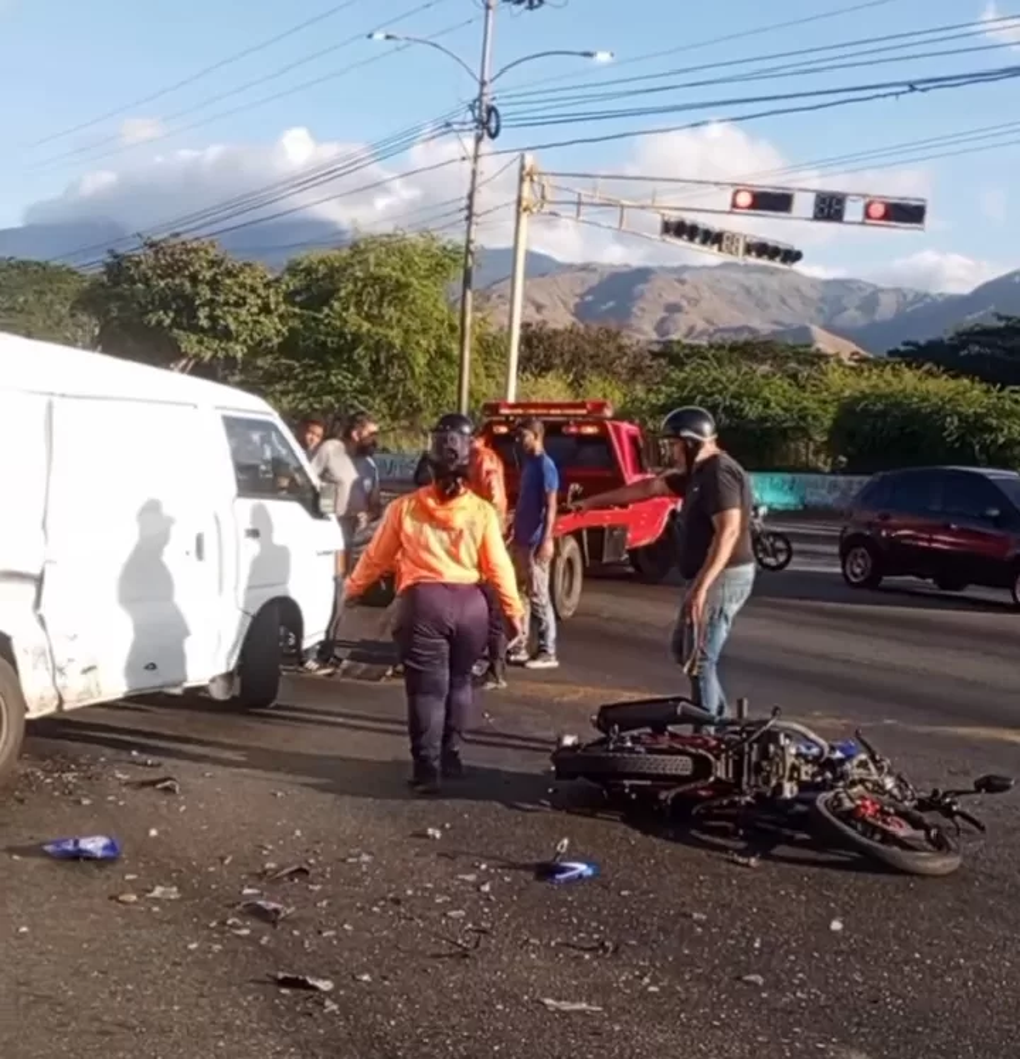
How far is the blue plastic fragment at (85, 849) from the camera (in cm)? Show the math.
Edge pixels: (42, 847), (119, 848)
Real span ≈ 30.1 cm
Apparent span = √((119 - 42)² + (848 - 847)²) = 77 px
Focal length ≈ 1780 px
Depth = focal length × real span / apparent span = 1780 × 30.1 / 77 = 695.8 cm
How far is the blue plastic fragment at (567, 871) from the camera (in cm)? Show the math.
Edge pixels: (536, 871), (598, 871)
Real span ≈ 24.2 cm
Apparent span = 598 - 536 = 62 px
Depth = focal length × real span / apparent span = 1780 × 24.2 / 62 = 694.8 cm
